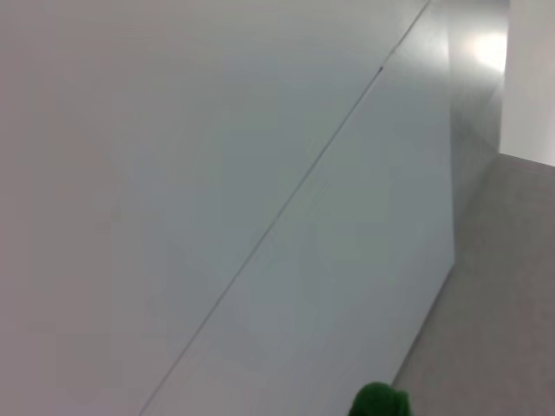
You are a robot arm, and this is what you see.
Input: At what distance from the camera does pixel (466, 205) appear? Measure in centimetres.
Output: About 143.8 centimetres from the camera.
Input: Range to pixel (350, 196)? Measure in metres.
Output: Depth: 0.712 metres.
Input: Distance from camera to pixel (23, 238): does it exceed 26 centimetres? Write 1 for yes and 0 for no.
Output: 1
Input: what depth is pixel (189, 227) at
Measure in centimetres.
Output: Somewhere near 45.8 centimetres.
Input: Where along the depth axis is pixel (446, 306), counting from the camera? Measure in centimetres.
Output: It's 129.3 centimetres away.
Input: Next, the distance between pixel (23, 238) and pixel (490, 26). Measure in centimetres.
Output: roughly 114.1 centimetres
